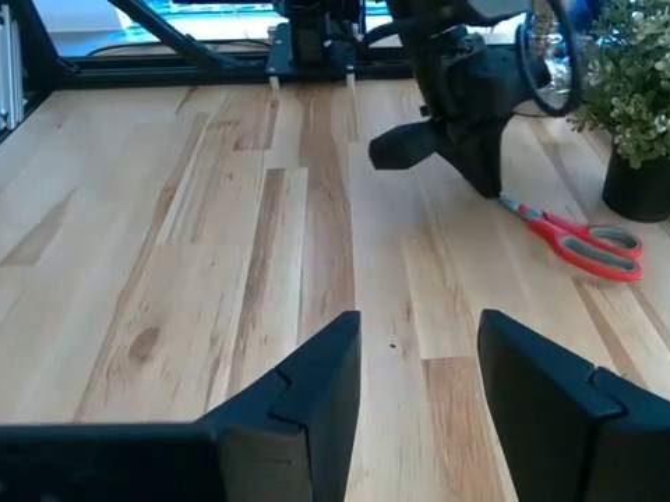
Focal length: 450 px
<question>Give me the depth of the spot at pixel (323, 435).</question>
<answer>Approx. 66 millimetres</answer>
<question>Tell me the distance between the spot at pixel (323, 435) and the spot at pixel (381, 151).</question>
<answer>Approx. 363 millimetres</answer>
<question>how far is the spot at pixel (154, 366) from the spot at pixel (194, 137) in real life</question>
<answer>Approx. 312 millimetres</answer>
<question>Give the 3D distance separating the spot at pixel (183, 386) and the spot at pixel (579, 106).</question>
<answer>Approx. 368 millimetres</answer>
